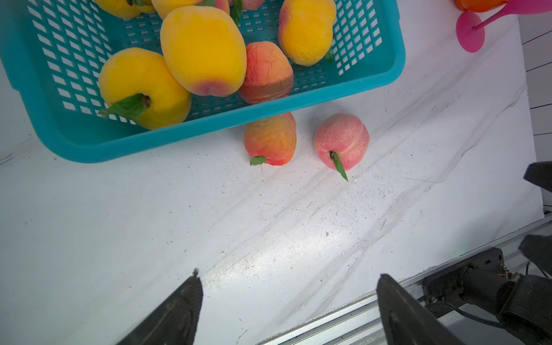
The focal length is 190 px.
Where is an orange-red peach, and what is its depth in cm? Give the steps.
Position in the image: (270, 140)
Edges: (246, 149), (296, 136)
Size in the image = √((296 - 246)² + (149 - 136)²) = 52 px
Physical size ≈ 6.4 cm
Depth = focal length · physical size / size in the image = 190 · 6.4 / 52 = 23.4 cm
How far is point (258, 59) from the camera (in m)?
0.21
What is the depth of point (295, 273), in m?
0.30
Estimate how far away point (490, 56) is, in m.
0.39
